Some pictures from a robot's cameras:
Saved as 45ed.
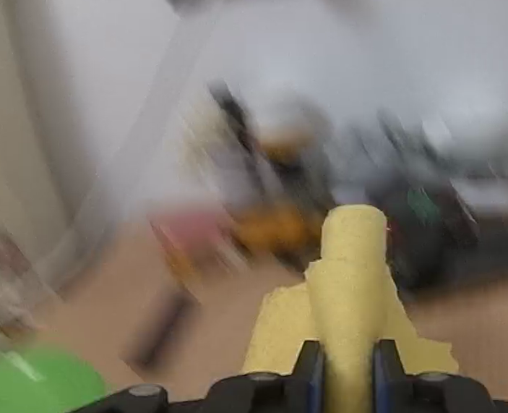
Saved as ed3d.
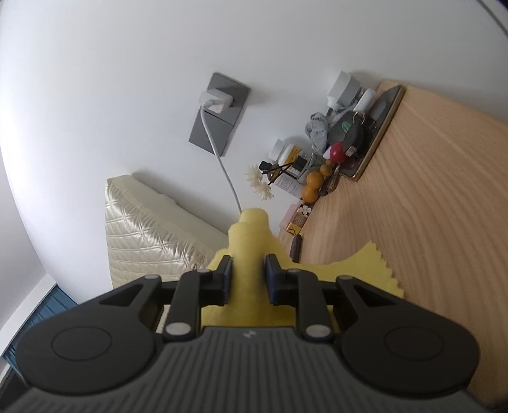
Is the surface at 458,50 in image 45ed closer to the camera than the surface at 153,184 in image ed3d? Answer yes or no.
yes
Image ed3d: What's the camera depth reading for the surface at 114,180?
around 0.58 metres
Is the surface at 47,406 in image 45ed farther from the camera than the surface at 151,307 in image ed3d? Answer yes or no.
yes
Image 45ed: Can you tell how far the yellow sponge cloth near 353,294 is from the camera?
around 0.15 metres
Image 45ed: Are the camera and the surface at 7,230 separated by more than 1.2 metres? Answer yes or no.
no
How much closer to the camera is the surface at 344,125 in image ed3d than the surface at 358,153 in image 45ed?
0.09 metres
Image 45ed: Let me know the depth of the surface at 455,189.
around 0.37 metres
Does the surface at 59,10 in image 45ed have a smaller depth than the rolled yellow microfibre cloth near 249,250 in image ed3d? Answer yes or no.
no
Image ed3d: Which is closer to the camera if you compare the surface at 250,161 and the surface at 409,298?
the surface at 409,298
